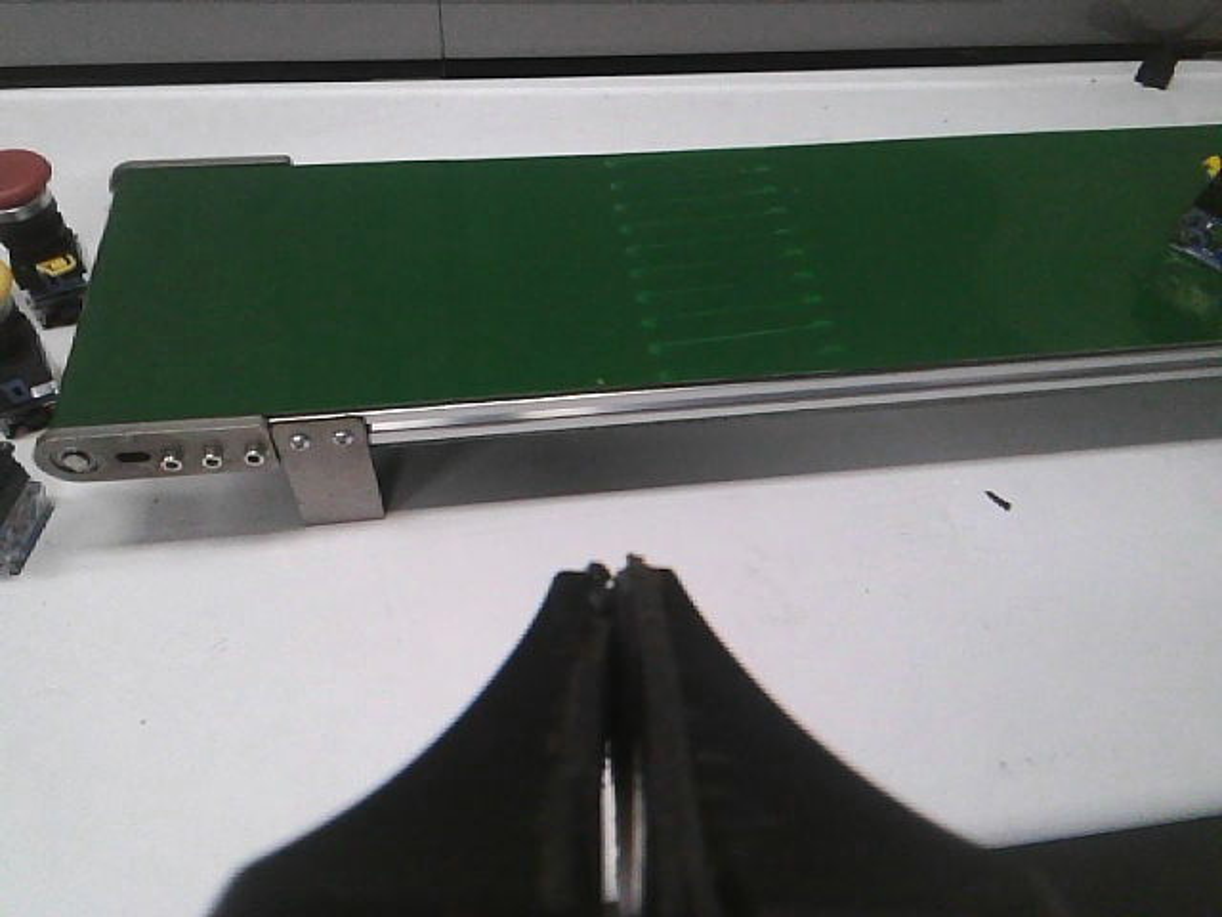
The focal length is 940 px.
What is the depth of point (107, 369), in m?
0.36
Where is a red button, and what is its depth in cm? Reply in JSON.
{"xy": [23, 170], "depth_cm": 41.9}
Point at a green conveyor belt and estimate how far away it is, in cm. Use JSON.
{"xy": [270, 291], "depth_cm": 39.2}
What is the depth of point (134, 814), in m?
0.33
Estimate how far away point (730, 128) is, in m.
0.61
